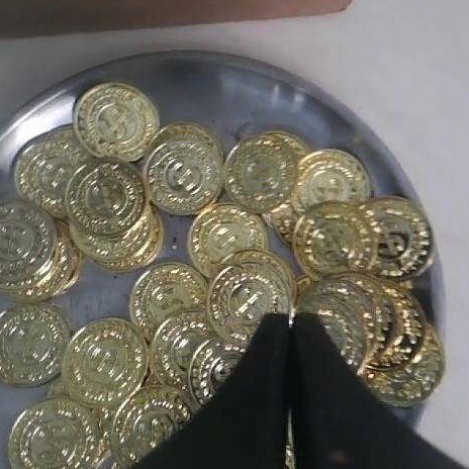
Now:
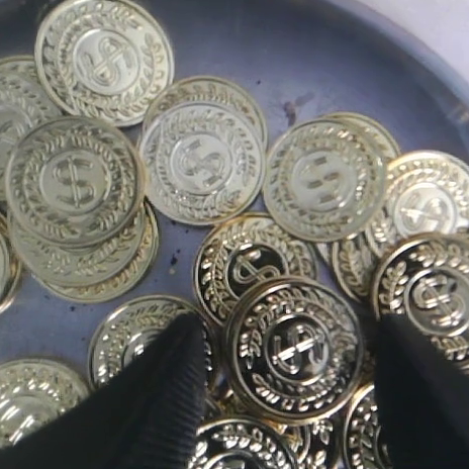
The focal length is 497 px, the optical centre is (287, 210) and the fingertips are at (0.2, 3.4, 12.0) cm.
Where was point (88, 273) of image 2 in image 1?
[122, 252]
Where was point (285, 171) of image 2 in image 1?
[237, 172]
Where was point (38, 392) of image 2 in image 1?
[110, 337]
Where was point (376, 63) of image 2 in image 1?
[285, 97]
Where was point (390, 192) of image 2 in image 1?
[304, 177]
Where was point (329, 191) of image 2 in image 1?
[265, 180]
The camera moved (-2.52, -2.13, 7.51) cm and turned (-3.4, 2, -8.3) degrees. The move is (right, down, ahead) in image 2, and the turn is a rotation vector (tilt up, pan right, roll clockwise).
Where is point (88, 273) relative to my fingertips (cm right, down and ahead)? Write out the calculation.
Same point in image 1: (122, 252)
Lens distortion: small
Corrected for the turn = (122, 252) rotated by (3.4, -2, 8.3) degrees = (101, 197)
Shift in y = 197 - 273 = -76 px
Pixels from centre = 197 - 210 = -13 px
Depth = (focal length * move down - pixels from centre * move ahead) / shift = (497 * (-2.13) - (-13) * 7.51) / (-76) = (-1058.61 - (-97.63)) / (-76) = -960.98 / (-76) = 12.6 cm
Right of the camera = (x - centre x) * depth / focal length = (88 - 287) * 12.6 / 497 = -5.0 cm
Down from the camera = (y - centre y) * depth / focal length = (273 - 210) * 12.6 / 497 = 1.6 cm
From the fingertips = (right, down, depth) - fingertips = (-5.0, 1.6, 12.6) - (0.2, 3.4, 12.0) = (-5.2, -1.8, 0.6) cm
If I closed now, would that point be between the fingertips? no
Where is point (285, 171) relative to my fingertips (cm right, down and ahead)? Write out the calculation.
Same point in image 1: (237, 172)
Lens distortion: small
Corrected for the turn = (237, 172) rotated by (3.4, -2, 8.3) degrees = (227, 134)
Shift in x = 227 - 285 = -58 px
Pixels from centre = 227 - 287 = -60 px
Depth = (focal length * move right - pixels from centre * move ahead) / shift = (497 * (-2.52) - (-60) * 7.51) / (-58) = (-1252.44 - (-450.6)) / (-58) = -801.84 / (-58) = 13.8 cm
Right of the camera = (x - centre x) * depth / focal length = (285 - 287) * 13.8 / 497 = -0.1 cm
Down from the camera = (y - centre y) * depth / focal length = (171 - 210) * 13.8 / 497 = -1.1 cm
From the fingertips = (right, down, depth) - fingertips = (-0.1, -1.1, 13.8) - (0.2, 3.4, 12.0) = (-0.3, -4.5, 1.8) cm
If I closed now, would that point be between the fingertips? no
